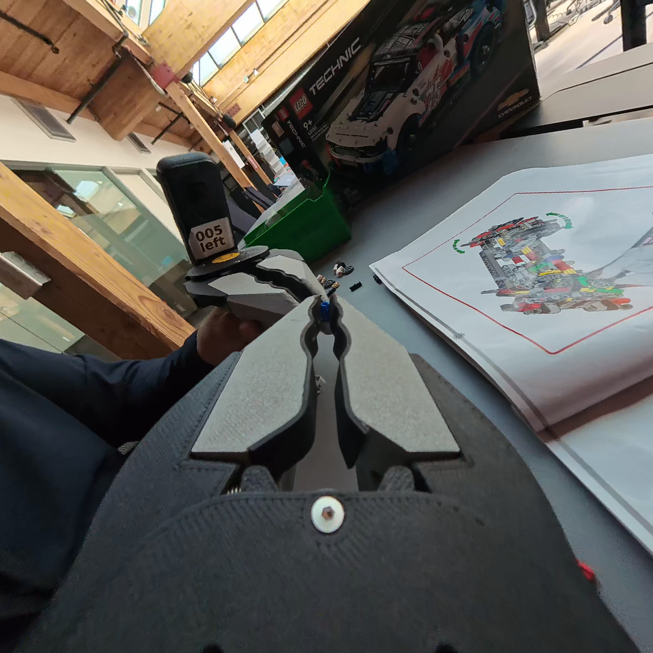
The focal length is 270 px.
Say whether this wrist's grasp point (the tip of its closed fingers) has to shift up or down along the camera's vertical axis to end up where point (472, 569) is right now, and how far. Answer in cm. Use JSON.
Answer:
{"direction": "down", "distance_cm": 5.3}

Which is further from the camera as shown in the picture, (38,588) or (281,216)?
(281,216)

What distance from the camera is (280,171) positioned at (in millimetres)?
4054

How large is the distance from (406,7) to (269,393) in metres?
0.63

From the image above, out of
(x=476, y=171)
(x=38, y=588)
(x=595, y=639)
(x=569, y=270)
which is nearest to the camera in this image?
(x=595, y=639)

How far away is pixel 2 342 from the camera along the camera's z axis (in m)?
0.31

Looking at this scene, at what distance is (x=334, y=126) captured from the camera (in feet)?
1.86

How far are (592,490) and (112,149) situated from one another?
588.1cm

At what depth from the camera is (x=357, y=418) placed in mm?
72

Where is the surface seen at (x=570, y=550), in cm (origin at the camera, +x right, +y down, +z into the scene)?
(4.4, 4.0, 4.9)

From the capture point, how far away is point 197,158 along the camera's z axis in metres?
0.21

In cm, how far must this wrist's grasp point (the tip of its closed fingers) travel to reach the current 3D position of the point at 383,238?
30.8

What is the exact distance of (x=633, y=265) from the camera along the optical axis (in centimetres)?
14.6

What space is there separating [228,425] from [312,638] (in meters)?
0.04

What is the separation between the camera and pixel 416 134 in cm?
53.0

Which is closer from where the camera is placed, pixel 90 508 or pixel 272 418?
pixel 272 418

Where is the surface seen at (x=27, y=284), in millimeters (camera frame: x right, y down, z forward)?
(-801, -113, 733)

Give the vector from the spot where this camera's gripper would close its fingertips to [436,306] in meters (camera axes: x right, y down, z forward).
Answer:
(0.083, -0.001, 0.053)

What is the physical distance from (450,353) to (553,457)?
83mm

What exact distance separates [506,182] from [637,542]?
1.096 feet

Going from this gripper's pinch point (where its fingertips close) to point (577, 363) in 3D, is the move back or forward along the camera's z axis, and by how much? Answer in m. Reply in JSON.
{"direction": "back", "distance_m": 0.032}

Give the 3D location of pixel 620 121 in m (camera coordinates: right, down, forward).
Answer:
(0.289, -0.201, 0.269)

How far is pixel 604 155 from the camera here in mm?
246

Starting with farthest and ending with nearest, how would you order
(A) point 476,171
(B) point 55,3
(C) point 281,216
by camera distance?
(B) point 55,3 > (C) point 281,216 > (A) point 476,171

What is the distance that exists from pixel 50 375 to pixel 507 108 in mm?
767

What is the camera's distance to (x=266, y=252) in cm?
24.1

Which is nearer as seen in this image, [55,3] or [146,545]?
[146,545]
